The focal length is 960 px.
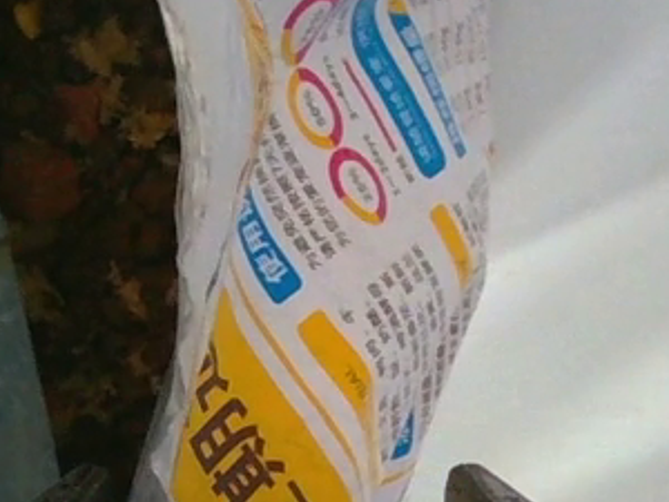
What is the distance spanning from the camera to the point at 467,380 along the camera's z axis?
413 millimetres

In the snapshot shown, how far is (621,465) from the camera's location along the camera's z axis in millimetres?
436

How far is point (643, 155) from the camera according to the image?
39.0 cm

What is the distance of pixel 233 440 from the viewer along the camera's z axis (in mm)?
147

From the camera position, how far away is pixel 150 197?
0.205 metres

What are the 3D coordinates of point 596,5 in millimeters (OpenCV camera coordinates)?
(96, -89, 370)

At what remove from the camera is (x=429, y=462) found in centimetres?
42.4

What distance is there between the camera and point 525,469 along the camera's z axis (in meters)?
0.431

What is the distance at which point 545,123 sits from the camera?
382 mm

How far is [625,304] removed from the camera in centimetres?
41.0
